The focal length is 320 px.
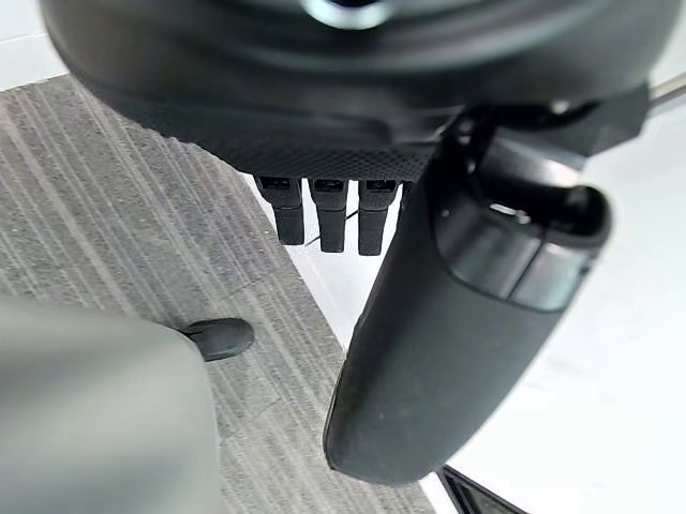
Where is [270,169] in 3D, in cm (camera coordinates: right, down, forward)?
(-2.1, -2.5, 7.8)

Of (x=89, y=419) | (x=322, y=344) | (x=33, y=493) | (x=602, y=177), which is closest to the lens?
(x=33, y=493)

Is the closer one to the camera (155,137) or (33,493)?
(33,493)

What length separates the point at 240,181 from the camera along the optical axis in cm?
62.4

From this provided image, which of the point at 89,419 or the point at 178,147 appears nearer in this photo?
the point at 89,419

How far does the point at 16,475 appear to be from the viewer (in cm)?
9.5

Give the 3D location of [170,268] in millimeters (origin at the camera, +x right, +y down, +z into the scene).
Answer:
(-329, -7, 561)

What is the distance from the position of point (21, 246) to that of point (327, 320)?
1.666ft

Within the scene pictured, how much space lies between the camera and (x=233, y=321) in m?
0.590

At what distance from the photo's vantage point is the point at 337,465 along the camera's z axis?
0.069 metres

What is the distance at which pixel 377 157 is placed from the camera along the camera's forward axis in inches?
2.76

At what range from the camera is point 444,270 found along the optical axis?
0.043 metres

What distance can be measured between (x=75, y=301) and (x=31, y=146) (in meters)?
0.257

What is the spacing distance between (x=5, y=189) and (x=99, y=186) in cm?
12.4

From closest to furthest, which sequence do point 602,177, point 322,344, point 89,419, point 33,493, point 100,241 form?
point 33,493, point 89,419, point 602,177, point 100,241, point 322,344

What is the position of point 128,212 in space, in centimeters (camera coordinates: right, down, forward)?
(-39.2, -10.2, 54.4)

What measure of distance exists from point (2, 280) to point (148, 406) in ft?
1.806

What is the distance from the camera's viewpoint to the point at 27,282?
48.1 centimetres

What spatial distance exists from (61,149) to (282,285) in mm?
419

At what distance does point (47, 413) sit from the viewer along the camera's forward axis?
0.112 m

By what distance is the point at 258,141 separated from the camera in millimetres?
63

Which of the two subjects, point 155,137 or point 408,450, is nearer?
point 408,450

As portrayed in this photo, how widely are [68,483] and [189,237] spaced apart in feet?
1.749
